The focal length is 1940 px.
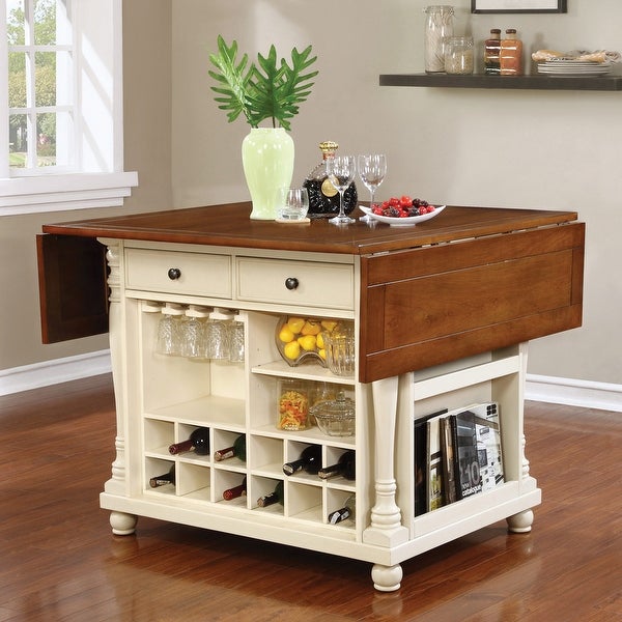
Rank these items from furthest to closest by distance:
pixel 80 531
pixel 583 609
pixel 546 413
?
pixel 546 413 → pixel 80 531 → pixel 583 609

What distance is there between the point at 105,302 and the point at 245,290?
729 mm

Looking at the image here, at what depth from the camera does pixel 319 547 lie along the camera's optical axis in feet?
15.7

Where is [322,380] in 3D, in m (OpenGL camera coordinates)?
(0.03, -0.17, -4.78)

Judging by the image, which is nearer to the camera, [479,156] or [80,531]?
[80,531]

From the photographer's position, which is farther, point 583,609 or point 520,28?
point 520,28

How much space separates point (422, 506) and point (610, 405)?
117 inches

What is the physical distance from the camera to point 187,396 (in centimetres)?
545

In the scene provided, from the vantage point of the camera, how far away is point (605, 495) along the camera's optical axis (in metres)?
5.97

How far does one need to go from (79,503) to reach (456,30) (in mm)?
3064

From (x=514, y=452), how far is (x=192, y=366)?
3.08 feet

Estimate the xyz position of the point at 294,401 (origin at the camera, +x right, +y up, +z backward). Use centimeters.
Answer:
(-4, -23, -495)

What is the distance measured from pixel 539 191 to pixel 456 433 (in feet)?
9.77

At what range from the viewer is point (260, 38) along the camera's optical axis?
8.88 meters

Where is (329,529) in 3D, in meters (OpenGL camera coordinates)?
(0.05, -0.54, -4.81)

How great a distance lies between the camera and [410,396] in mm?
4709

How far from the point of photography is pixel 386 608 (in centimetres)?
455

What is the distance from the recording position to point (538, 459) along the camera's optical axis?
21.7 ft

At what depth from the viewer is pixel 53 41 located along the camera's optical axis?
28.3 feet

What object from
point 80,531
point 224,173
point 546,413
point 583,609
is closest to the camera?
point 583,609

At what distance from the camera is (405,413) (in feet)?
15.5

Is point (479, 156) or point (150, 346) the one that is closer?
point (150, 346)

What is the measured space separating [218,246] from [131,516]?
93 centimetres
